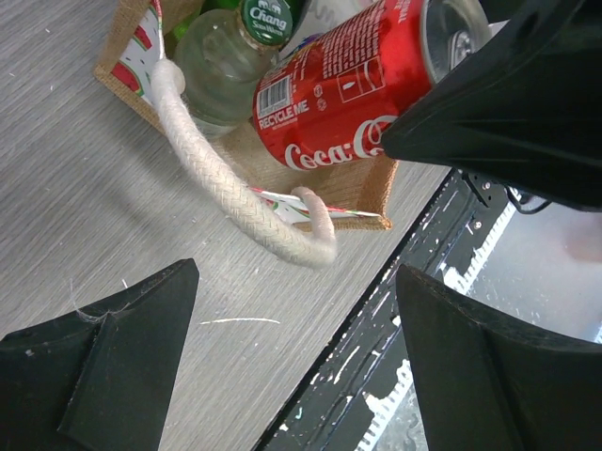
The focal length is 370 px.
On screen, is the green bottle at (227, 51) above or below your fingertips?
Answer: In the photo, the green bottle at (227, 51) is above the fingertips.
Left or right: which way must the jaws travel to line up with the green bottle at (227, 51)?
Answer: It's left for the green bottle at (227, 51).
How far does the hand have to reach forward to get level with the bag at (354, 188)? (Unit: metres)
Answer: Approx. 0.114 metres.
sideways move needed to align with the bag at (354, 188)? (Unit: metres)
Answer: That's 0.041 metres right.
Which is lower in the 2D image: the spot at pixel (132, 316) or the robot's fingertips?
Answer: In the 2D image, the spot at pixel (132, 316) appears lower than the robot's fingertips.
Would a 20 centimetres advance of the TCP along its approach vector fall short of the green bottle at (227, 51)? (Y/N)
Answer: N.
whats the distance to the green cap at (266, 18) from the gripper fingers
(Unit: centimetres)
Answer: About 12.1 centimetres from the green cap at (266, 18).
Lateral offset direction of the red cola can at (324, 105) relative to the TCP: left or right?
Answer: My answer: right.
